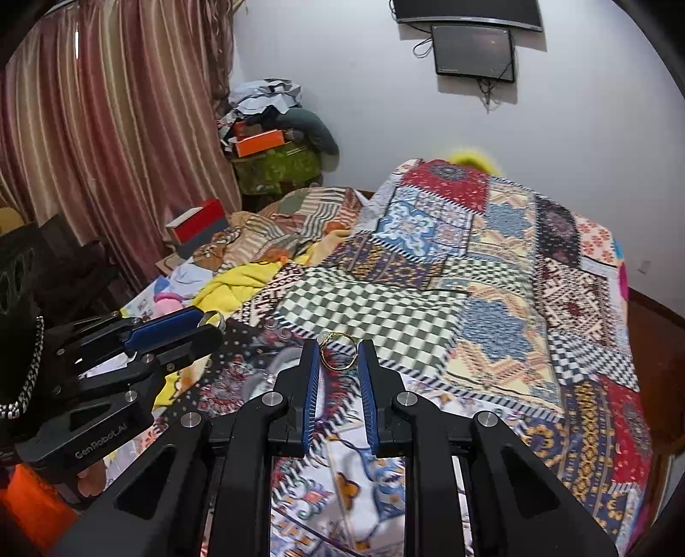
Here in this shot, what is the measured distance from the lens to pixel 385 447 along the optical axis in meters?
0.065

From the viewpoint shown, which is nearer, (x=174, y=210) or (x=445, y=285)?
(x=445, y=285)

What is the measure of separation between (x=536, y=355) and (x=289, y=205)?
3.514 feet

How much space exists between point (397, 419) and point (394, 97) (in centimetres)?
154.8

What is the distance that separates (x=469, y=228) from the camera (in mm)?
563

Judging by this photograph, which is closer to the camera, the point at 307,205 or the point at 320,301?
the point at 320,301

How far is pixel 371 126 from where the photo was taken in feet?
4.456

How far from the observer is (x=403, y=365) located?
0.279 metres

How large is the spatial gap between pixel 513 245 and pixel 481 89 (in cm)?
96.4

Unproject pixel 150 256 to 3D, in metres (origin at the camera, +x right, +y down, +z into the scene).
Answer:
(-1.182, -0.174, 1.413)

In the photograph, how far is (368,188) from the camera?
5.487ft

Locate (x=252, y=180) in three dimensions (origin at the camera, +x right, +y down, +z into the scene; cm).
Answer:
(-52.4, -66.5, 157.3)

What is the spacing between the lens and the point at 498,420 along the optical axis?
6.0cm

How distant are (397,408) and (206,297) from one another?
1.758 feet

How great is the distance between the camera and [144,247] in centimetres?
136.8

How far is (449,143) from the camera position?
117.0 cm

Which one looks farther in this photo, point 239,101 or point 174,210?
point 174,210

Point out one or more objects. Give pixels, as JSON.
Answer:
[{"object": "pink-and-cream striped curtain", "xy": [107, 128]}]
